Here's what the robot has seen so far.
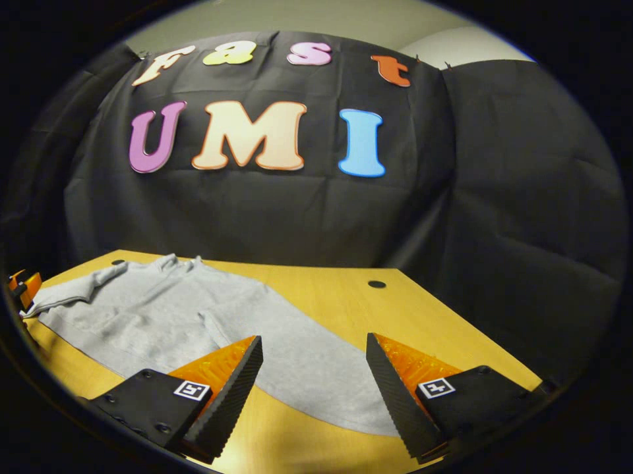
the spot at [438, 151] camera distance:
0.715 metres.
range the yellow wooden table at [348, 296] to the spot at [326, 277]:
0.142 metres.
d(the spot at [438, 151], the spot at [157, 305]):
1.093 metres.
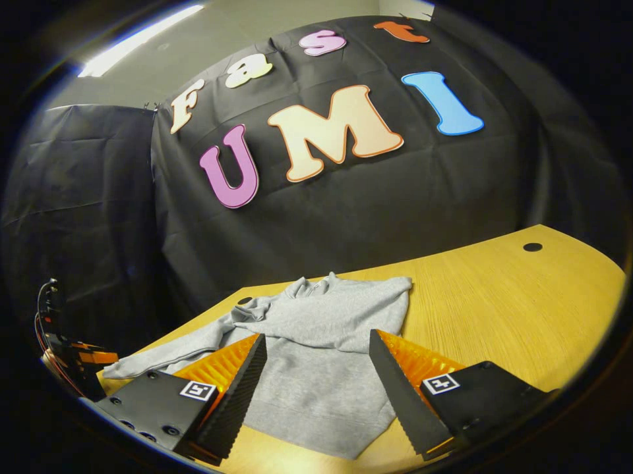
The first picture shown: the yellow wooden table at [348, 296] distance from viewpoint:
0.507 metres.
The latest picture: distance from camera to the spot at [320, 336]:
0.325 metres.
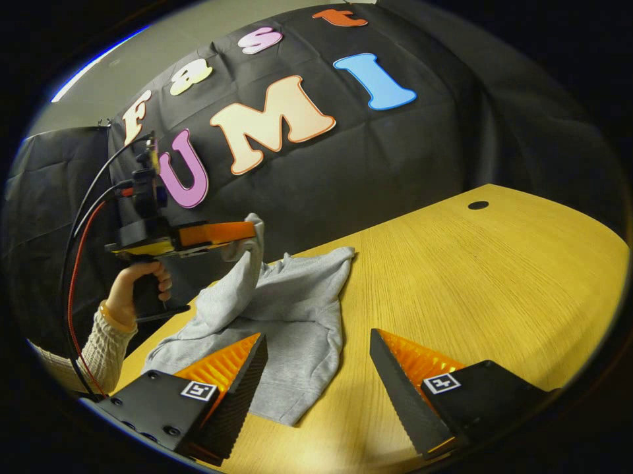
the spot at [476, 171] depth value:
0.530 metres.
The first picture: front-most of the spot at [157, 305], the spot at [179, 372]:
The spot at [179, 372].
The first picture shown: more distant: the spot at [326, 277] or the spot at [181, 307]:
The spot at [326, 277].
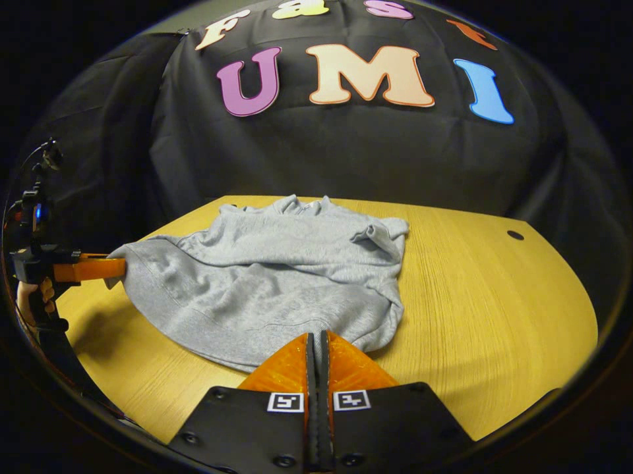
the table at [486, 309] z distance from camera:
0.197 metres.
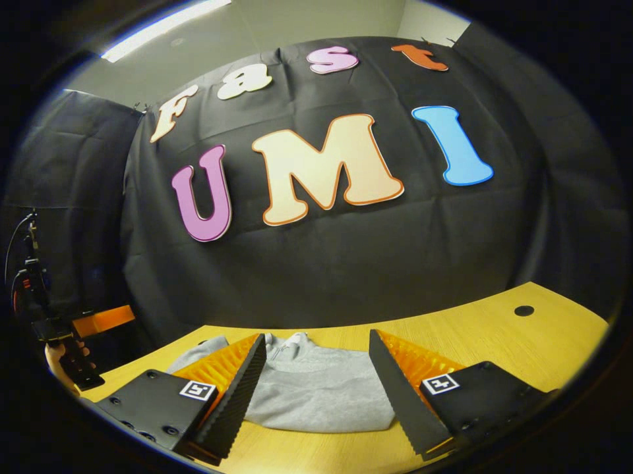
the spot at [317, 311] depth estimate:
0.554 metres.
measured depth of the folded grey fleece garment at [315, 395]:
0.247 metres.
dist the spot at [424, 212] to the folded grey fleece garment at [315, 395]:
0.502 metres.
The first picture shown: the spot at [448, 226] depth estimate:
0.769 metres.
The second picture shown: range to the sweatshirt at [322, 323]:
0.362 metres.
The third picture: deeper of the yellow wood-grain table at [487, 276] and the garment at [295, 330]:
The garment.
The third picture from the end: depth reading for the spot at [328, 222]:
0.673 metres.
